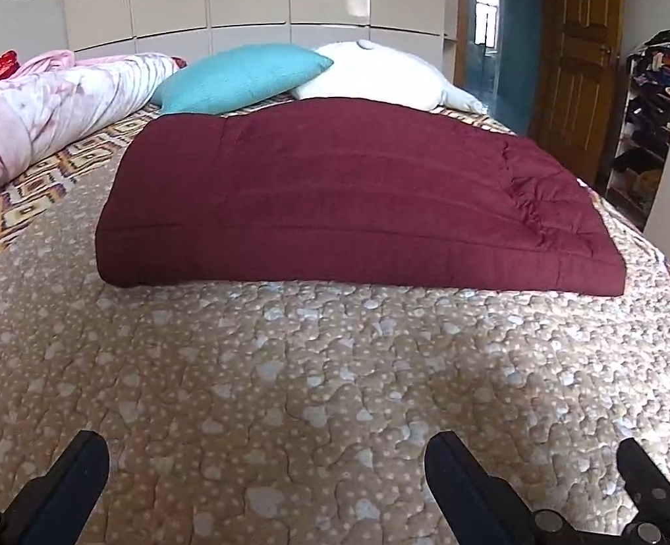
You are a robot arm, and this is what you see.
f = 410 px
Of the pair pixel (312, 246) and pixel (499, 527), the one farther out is pixel (312, 246).
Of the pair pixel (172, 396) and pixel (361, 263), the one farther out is pixel (361, 263).
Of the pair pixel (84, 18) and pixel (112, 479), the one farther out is pixel (84, 18).
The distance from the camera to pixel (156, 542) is 15 cm.
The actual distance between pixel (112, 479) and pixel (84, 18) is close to 244 cm.
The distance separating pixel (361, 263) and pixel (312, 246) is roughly 4 cm.
